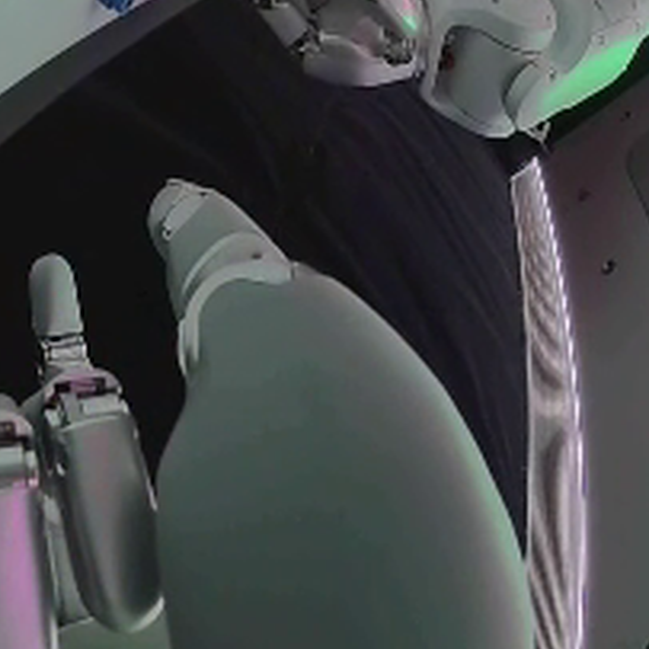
Operator: From the camera, how far is point (516, 506) (m)? Use a full sentence.
Robot: The z-distance from the camera to point (516, 506) is 1.56 m.
Operator: From the camera's point of view, which is nearer: point (497, 250) or point (529, 426)? Use a full sentence.
Robot: Looking at point (497, 250) and point (529, 426), the camera sits closer to point (529, 426).
Operator: Depth estimate for point (401, 321), please. [m] Use a full sentence.
Robot: The range from the camera to point (401, 321) is 1.25 m.
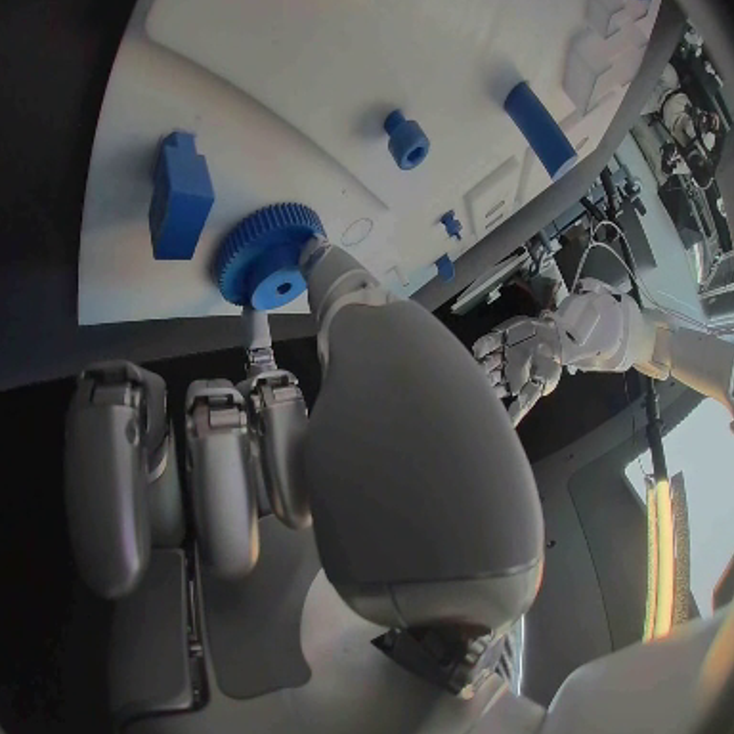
Operator: From the camera, how far is point (236, 146) (m)? Use a full sentence.
Robot: The z-distance from the camera to point (236, 146) is 0.06 m.
Operator: From the camera's point of view, which is nearer: point (440, 203) or point (251, 253)? Use a full sentence.
Robot: Looking at point (440, 203) and point (251, 253), the camera sits closer to point (251, 253).
Operator: Depth estimate for point (432, 113), please. [m] Use a full sentence.
Robot: The range from the camera to point (432, 113) is 0.09 m.
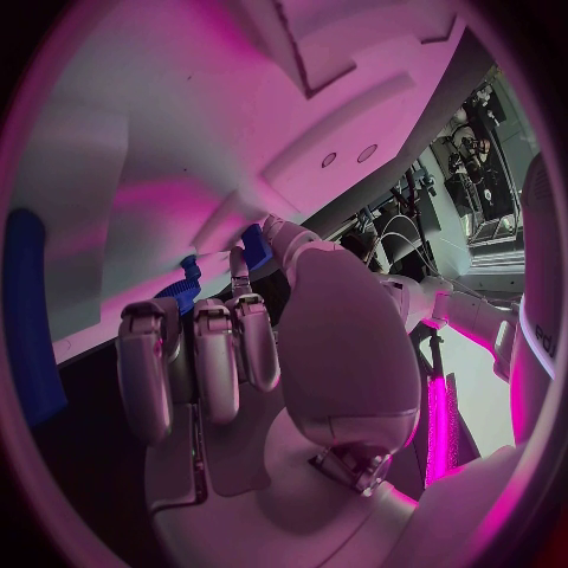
Operator: From the camera, how far is point (182, 188) (m)? Use a full sentence.
Robot: The z-distance from the camera to point (182, 188) is 0.06 m.
Operator: From the camera's point of view, which is nearer: point (156, 226) or point (180, 247)? Use a full sentence.
Robot: Looking at point (156, 226) and point (180, 247), the camera sits closer to point (156, 226).
Operator: Depth estimate for point (321, 170), please. [m] Use a full sentence.
Robot: The range from the camera to point (321, 170) is 0.11 m.
